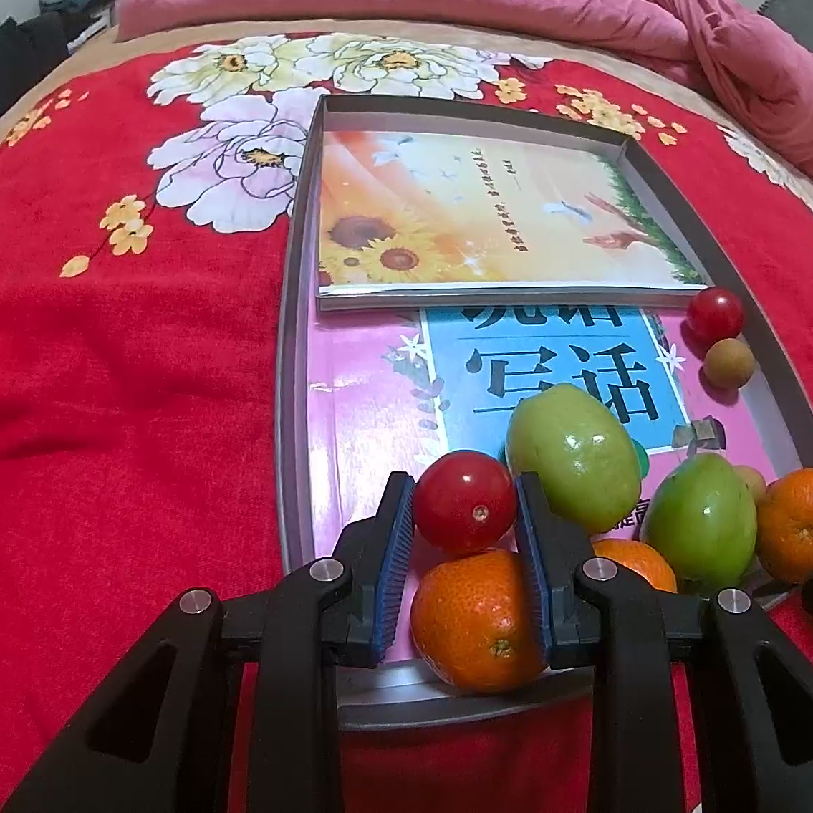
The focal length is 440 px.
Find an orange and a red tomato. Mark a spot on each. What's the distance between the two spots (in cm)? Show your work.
Orange: at (470, 614), depth ≈ 9.2 cm
Red tomato: at (467, 497), depth ≈ 10.7 cm
Gap in the image plane ≈ 2.5 cm
Depth gap = 10.7 − 9.2 = 1.5 cm
Total distance = √(gap in the image plane² + depth gap²) = √(2.5² + 1.5²) = 2.9 cm
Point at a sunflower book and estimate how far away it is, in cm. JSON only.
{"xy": [423, 219], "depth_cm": 20.4}
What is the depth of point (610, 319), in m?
0.21
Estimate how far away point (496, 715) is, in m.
0.08
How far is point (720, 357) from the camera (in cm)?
19.1
